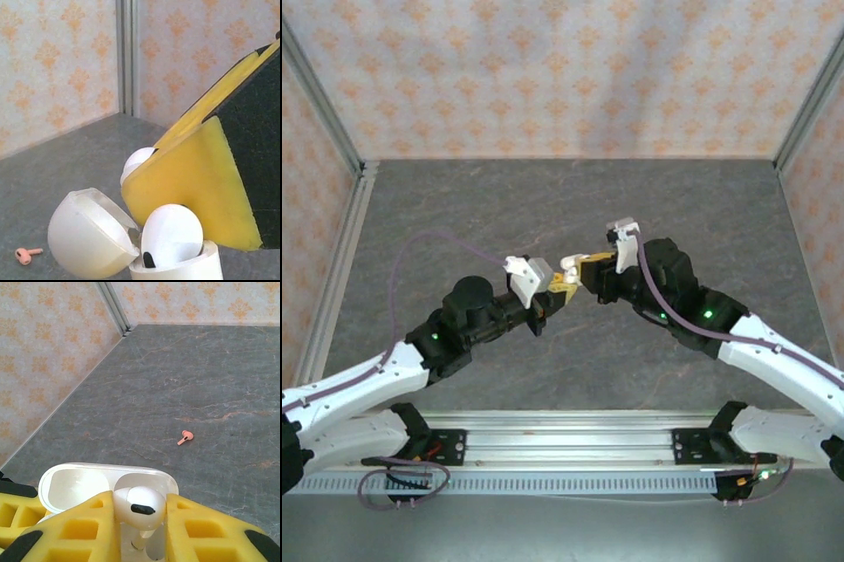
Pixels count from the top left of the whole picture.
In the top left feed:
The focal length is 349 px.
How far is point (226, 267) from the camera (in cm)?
45.4
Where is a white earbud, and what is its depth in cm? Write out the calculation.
Location: (170, 235)
Edges: (141, 236), (202, 236)
Size in pixels = 202 − 141 = 61 px
True size ≈ 1.4 cm
Distance = focal length × true size ÷ size in pixels = 349 × 1.4 ÷ 61 = 8.0 cm
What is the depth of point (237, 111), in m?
0.08
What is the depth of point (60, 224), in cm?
7.2
